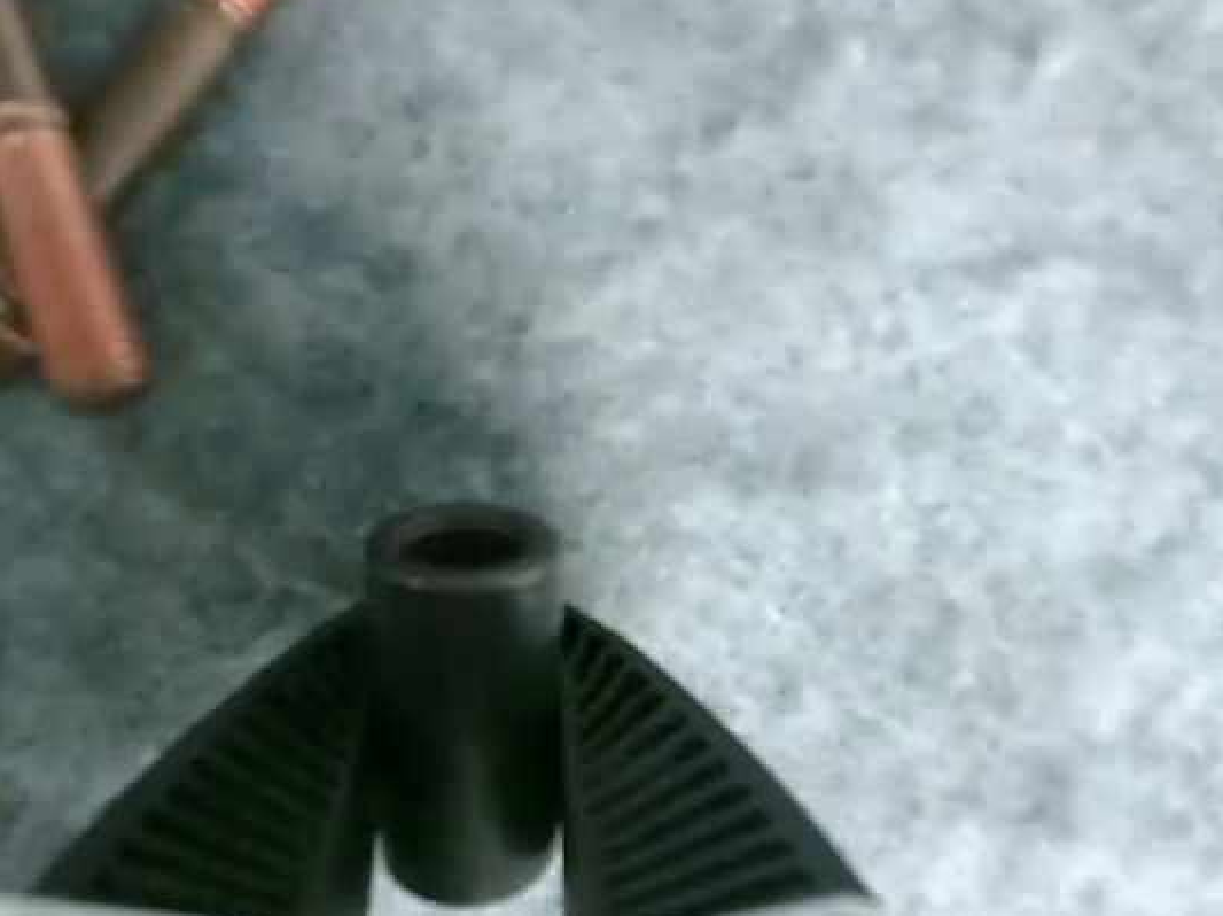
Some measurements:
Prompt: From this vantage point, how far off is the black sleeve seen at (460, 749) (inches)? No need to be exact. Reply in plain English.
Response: In this image, the depth of the black sleeve seen at (460, 749) is roughly 4 inches.

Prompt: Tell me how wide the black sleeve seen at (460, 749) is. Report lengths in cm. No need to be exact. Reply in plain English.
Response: The true width of the black sleeve seen at (460, 749) is 2 centimeters.

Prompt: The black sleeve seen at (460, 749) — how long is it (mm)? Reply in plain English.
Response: The estimate for the length of the black sleeve seen at (460, 749) is 40 millimeters.

